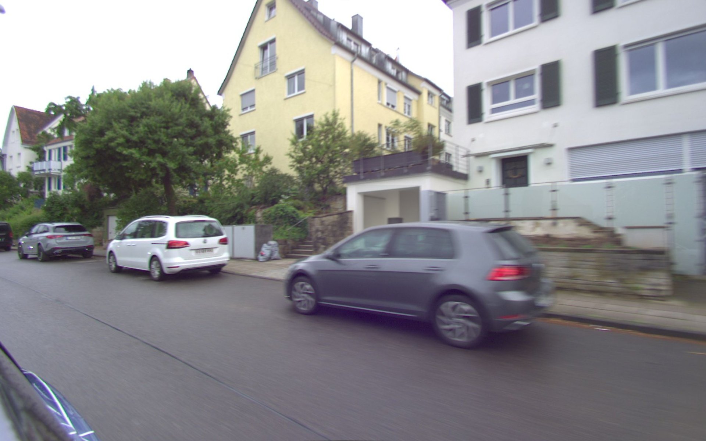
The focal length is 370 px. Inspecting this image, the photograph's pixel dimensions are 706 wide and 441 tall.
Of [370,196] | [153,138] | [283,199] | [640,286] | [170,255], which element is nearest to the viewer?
[640,286]

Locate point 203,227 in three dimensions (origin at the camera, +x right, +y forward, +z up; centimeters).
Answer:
(-429, 1097, -24)

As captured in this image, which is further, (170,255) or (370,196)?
(370,196)

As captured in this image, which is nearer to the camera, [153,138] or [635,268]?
[635,268]

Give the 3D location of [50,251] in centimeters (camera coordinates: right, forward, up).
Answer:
(-1260, 1555, -134)

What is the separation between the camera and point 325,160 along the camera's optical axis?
16738 millimetres

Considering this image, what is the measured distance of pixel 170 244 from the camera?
9240 mm

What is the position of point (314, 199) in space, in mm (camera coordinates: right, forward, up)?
(-1538, 17146, 926)

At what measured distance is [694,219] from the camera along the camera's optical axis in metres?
7.91

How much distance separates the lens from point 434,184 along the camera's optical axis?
12.3 metres

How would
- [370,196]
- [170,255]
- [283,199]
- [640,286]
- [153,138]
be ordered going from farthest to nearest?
[153,138] → [283,199] → [370,196] → [170,255] → [640,286]

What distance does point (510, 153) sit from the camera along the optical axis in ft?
43.0

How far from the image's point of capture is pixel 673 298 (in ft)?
19.4

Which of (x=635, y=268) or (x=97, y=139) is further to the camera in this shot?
(x=97, y=139)

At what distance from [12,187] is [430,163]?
1851 inches

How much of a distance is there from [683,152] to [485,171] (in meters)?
5.41

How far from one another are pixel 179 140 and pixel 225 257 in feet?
33.3

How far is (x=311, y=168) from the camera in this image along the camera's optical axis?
16.8 m

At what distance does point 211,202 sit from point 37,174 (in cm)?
4008

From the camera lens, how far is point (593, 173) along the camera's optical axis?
37.8 ft

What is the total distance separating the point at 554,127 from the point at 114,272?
14.7 meters

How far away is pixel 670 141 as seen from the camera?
10.3 metres

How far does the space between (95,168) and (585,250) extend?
67.3 feet
